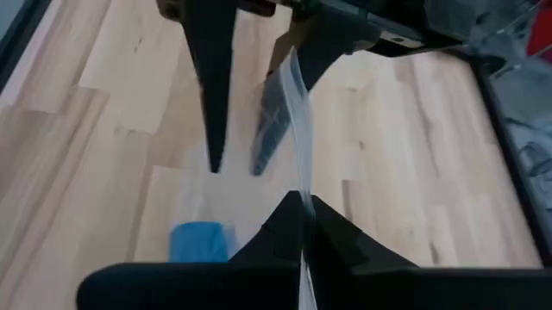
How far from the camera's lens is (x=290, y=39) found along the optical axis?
13.2 cm

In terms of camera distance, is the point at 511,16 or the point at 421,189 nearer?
the point at 421,189

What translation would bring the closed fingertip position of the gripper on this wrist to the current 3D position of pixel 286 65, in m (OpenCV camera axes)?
(-0.007, -0.058, 0.011)

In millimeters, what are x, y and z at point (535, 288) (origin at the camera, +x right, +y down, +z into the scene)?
(33, 17, 36)

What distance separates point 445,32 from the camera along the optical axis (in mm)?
121

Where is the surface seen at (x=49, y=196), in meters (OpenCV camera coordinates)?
(-0.196, 0.035, 0.237)

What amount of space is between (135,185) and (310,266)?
22.9 centimetres

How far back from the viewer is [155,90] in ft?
1.020

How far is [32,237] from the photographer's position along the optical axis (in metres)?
0.222

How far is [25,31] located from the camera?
0.930 ft

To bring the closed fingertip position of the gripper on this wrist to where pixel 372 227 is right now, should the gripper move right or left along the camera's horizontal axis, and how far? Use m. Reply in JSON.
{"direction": "right", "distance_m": 0.107}

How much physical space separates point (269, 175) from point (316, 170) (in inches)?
2.50

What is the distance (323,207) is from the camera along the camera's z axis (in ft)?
0.295

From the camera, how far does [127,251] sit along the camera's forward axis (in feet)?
0.796

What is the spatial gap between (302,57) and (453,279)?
103 mm

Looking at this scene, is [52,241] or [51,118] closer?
[52,241]

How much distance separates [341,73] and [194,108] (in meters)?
0.240

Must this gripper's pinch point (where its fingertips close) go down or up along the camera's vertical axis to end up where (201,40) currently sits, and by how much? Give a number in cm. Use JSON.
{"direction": "up", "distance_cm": 6.2}

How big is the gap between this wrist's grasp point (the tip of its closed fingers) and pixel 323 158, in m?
0.257

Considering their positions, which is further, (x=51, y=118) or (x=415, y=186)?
(x=415, y=186)

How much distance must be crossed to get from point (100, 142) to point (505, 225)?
22.76 inches

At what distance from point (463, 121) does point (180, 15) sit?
546 millimetres

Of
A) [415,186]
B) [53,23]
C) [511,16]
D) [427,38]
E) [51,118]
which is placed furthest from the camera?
[511,16]

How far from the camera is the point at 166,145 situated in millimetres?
292

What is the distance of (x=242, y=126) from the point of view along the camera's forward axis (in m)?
0.336

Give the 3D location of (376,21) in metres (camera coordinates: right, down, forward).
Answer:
(0.046, -0.063, 0.130)

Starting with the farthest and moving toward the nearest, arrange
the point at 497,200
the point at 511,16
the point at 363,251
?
the point at 511,16 → the point at 497,200 → the point at 363,251
